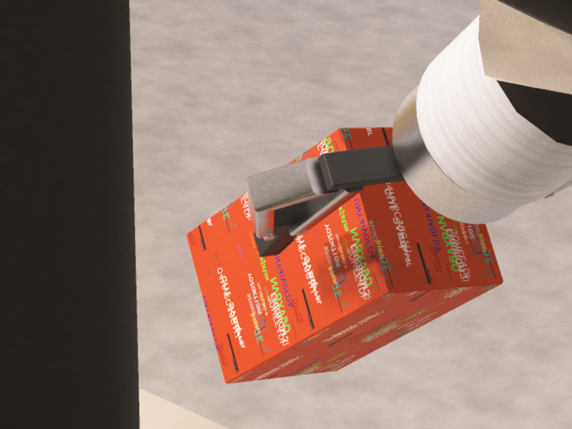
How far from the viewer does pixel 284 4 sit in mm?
3213

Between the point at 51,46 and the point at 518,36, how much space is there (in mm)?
221

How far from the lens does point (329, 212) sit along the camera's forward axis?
73.1cm

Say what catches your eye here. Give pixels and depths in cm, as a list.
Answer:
- box (335, 277): 78.9 cm

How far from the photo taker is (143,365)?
6.981ft

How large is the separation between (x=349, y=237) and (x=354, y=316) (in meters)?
0.035

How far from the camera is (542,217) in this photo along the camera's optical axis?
2.527 metres

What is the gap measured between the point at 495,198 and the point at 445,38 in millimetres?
2452

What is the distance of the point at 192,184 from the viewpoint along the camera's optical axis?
256.0 centimetres

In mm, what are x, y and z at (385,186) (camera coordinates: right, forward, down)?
(43, 785, -12)

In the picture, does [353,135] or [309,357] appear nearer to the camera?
[353,135]

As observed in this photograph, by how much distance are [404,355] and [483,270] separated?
1.389 meters

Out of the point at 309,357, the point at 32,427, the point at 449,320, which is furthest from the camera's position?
the point at 449,320

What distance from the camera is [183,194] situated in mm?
2530

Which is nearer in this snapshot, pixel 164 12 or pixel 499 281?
pixel 499 281

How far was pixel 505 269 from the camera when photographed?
2.388 metres

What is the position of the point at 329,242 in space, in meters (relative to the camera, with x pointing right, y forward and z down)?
(0.019, 0.791, 0.012)

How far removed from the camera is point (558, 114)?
619 mm
